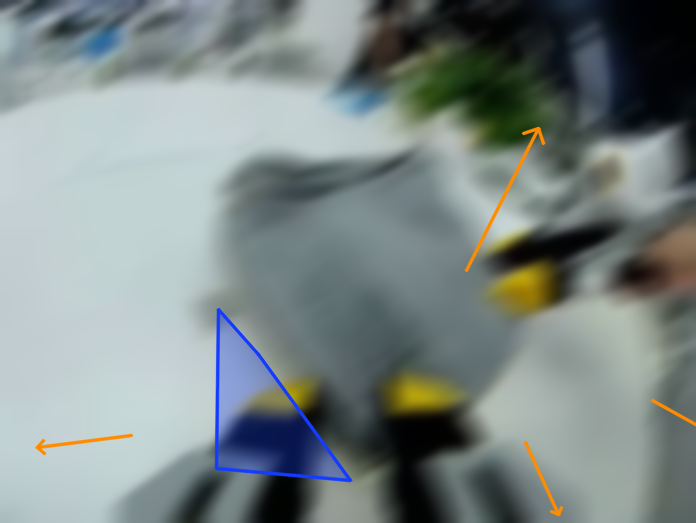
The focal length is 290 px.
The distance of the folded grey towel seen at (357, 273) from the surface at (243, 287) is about 0.064 metres.
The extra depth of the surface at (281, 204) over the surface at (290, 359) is 0.023 metres.
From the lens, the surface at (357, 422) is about 0.101 metres away.
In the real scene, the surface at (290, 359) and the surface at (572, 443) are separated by 0.193 metres, point to point.
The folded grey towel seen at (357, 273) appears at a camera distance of 0.135 metres.
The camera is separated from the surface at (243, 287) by 0.152 metres.
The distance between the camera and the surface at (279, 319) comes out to 0.117 metres.
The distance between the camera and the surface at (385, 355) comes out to 0.118 metres.
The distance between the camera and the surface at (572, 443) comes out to 0.123 metres.
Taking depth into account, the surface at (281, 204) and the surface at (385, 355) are 0.091 metres apart.
